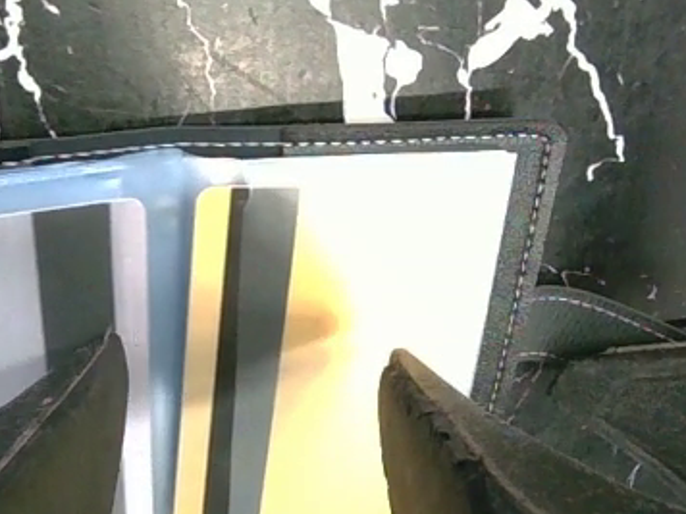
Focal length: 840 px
(1) What depth does the camera see the surface at x=205, y=399 at (centimeters)?
Solution: Roughly 16.0 cm.
(2) Estimate the camera's range to the surface at x=355, y=270. I need it in centimeters.
Solution: That's 16.2 cm.
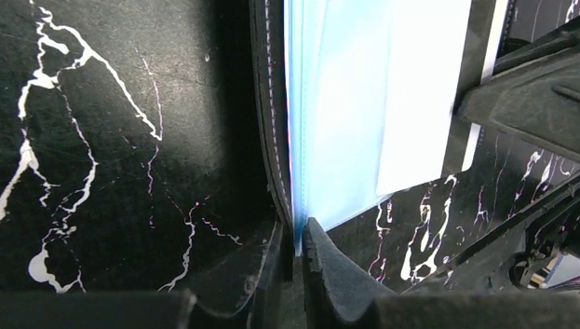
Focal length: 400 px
(3) What depth does the camera see the surface at x=570, y=164 at (centimeters)?
Solution: Roughly 36.3 cm.
(4) Estimate the camera's range to the surface at x=35, y=28. I need it in centimeters.
Solution: That's 9.0 cm.
